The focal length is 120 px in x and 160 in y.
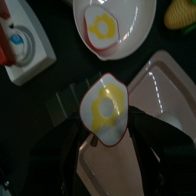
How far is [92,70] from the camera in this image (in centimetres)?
20.3

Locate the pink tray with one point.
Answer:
[165, 84]

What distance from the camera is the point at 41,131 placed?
0.685 feet
